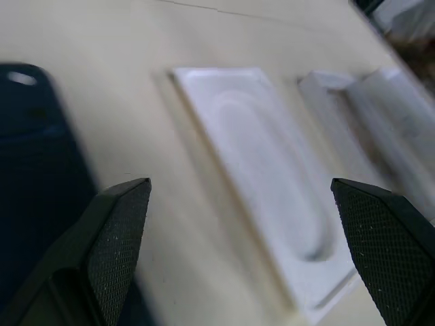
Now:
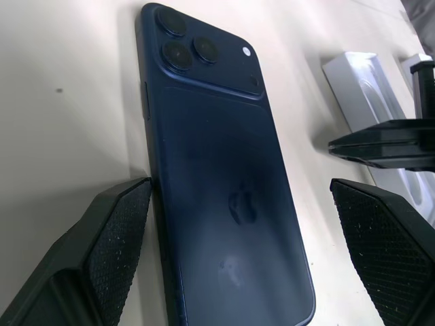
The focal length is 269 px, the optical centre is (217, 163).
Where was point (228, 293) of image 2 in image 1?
out of view
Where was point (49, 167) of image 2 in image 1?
out of view
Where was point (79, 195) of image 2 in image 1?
out of view
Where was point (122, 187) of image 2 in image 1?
on the gripper
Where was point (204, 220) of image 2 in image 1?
out of view
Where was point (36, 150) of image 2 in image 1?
out of view
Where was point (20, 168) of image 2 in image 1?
out of view
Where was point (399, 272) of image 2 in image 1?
on the gripper
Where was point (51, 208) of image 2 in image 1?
out of view
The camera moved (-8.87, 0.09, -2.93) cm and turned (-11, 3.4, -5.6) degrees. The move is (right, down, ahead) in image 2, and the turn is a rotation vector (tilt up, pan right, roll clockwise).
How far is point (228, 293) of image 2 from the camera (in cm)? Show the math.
Same point in image 1: out of view, so can't triangulate
Depth by eye ≈ 9.7 cm
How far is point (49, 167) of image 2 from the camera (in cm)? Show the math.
Same point in image 1: out of view, so can't triangulate
Depth by eye ≈ 8.9 cm
